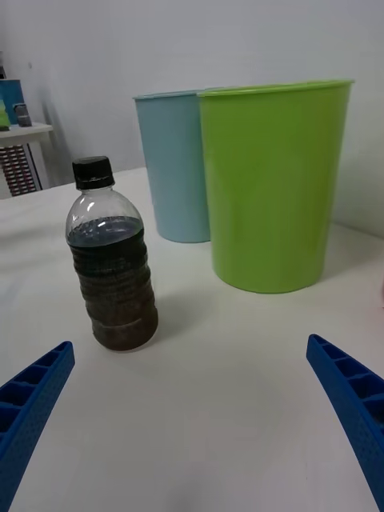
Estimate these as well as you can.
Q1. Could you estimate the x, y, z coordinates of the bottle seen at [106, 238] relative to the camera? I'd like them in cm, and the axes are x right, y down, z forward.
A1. (-6.8, -1.6, 25.8)

